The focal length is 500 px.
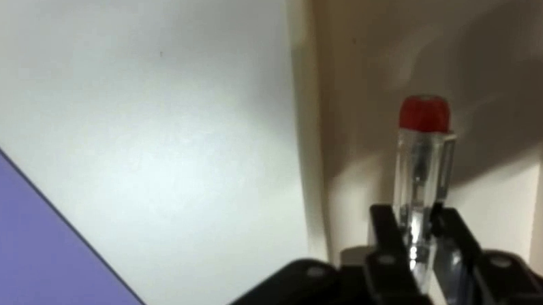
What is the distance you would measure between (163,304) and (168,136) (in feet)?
0.25

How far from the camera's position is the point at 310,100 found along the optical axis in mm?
162

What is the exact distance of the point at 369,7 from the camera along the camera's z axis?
160 millimetres

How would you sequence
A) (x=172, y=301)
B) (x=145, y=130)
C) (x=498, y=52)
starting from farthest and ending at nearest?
(x=172, y=301) > (x=145, y=130) > (x=498, y=52)

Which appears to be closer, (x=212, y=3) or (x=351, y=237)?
(x=212, y=3)

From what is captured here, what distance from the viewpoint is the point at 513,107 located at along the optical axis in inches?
6.69

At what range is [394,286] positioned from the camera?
0.11 m

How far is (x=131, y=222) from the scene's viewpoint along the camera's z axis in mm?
199

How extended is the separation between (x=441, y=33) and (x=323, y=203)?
0.232 ft

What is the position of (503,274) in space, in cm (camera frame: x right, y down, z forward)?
(5.7, 3.0, 11.5)

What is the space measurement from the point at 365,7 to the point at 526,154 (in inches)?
3.17

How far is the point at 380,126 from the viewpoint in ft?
0.57

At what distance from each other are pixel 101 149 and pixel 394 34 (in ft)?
0.36

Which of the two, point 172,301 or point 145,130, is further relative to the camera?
point 172,301

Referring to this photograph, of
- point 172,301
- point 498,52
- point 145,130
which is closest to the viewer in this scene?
point 498,52

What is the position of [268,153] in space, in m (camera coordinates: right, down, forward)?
(-0.001, 0.000, 0.187)

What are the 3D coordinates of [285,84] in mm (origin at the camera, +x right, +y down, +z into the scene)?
(5, -24, 177)

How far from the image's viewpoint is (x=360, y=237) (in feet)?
0.62

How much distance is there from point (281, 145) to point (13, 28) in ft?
0.31

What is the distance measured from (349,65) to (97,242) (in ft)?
0.39

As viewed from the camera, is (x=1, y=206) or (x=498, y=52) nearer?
(x=498, y=52)

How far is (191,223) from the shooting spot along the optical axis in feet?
0.65

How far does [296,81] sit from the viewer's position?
167 mm
